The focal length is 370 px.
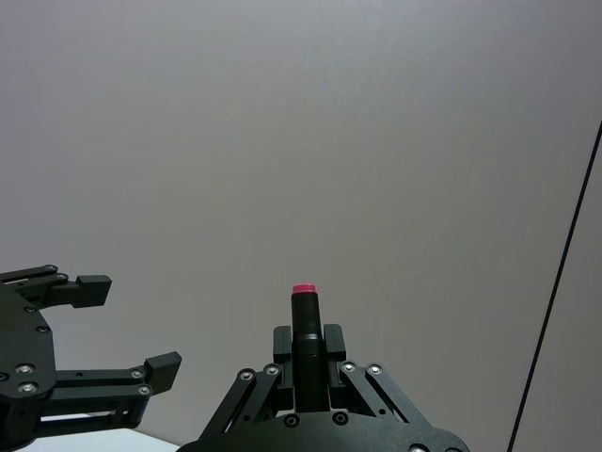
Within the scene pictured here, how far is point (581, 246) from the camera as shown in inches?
14.52

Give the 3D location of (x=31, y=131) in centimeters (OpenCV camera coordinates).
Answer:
(-28.5, -9.9, 38.4)

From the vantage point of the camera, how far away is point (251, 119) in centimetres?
38.6

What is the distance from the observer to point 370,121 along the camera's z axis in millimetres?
379

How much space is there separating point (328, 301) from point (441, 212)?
0.15 metres

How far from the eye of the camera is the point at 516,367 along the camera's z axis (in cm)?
39.0

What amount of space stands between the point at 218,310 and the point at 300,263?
0.349 ft

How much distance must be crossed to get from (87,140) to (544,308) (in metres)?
0.51

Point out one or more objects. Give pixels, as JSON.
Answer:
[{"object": "pen", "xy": [304, 315]}]

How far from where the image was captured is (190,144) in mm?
391

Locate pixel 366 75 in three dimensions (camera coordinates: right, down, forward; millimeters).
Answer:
(65, -154, 377)

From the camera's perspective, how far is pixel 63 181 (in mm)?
391

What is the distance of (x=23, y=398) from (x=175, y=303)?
29.7cm

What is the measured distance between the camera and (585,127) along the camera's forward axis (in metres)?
0.37

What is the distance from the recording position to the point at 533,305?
381 mm
